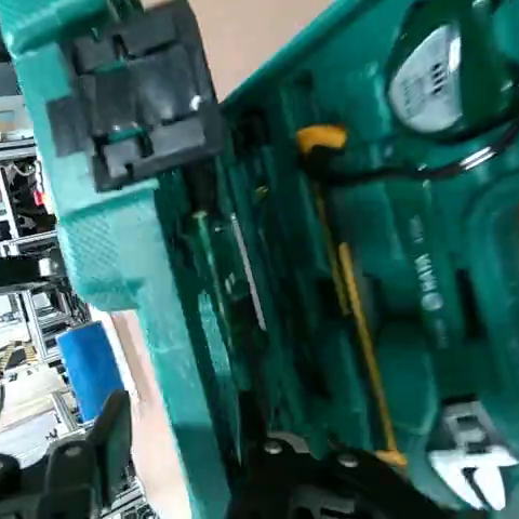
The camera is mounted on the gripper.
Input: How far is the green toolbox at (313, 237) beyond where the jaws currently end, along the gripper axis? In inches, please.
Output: It's 5.2 in.
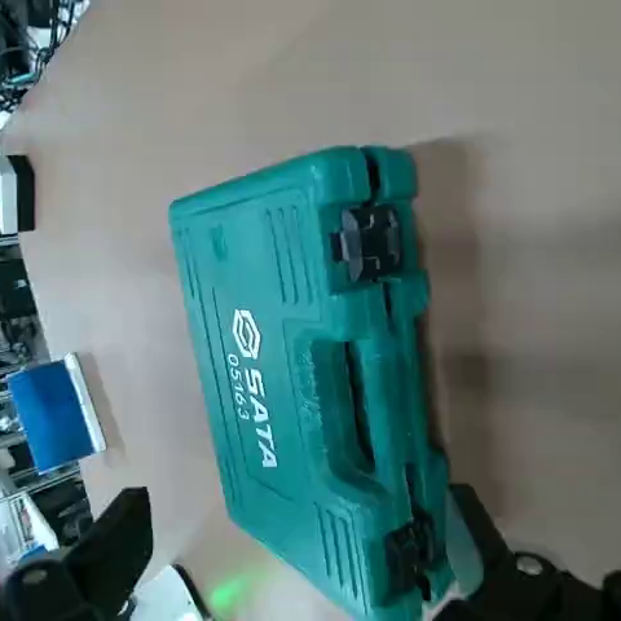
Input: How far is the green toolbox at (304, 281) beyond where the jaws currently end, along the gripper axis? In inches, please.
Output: It's 7.0 in.
